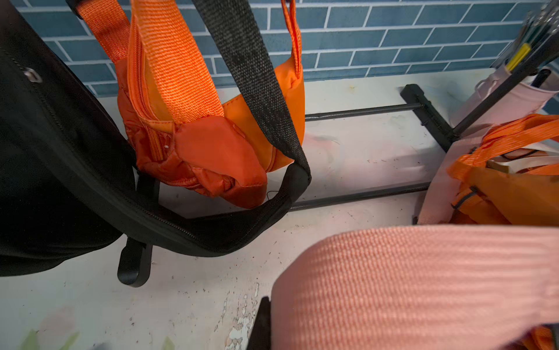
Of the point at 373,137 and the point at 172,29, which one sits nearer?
the point at 172,29

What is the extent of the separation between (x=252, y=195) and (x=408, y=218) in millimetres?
276

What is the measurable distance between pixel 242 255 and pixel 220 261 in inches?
1.22

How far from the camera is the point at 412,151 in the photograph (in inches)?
15.70

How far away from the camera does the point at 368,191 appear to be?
0.344m

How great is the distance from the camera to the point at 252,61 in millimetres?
115

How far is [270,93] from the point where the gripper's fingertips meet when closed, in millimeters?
113

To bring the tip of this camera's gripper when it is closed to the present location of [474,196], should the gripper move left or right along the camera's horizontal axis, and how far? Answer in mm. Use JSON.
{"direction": "right", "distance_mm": 261}

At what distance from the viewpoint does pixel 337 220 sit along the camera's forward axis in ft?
1.026

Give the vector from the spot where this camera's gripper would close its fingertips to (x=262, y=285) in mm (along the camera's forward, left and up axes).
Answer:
(167, 14, -72)

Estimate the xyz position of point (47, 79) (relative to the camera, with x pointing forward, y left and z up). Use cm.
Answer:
(15.2, 17.5, 7.9)

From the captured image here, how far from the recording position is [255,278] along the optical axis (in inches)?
10.45

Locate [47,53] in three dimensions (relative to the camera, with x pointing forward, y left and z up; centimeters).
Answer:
(15.9, 18.3, 10.2)

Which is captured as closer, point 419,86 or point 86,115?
point 86,115

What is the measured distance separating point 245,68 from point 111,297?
0.295 meters

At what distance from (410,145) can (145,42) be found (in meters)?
0.464

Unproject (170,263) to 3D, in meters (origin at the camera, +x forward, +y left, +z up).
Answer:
(0.266, 0.139, -0.096)

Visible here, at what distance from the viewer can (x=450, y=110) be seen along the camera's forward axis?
1.545 ft

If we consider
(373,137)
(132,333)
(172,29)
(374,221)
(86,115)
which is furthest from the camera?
(373,137)

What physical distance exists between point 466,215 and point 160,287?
421mm

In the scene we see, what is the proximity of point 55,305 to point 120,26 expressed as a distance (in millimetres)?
310

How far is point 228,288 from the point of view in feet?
0.846

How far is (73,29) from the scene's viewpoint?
315 millimetres

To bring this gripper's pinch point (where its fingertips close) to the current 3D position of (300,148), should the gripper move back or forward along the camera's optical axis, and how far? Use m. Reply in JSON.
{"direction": "forward", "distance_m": 0.069}

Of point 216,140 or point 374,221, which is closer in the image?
point 216,140

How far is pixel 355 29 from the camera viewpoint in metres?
0.437

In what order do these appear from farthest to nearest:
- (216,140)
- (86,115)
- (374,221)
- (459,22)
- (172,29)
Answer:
(459,22) > (374,221) > (86,115) > (216,140) > (172,29)
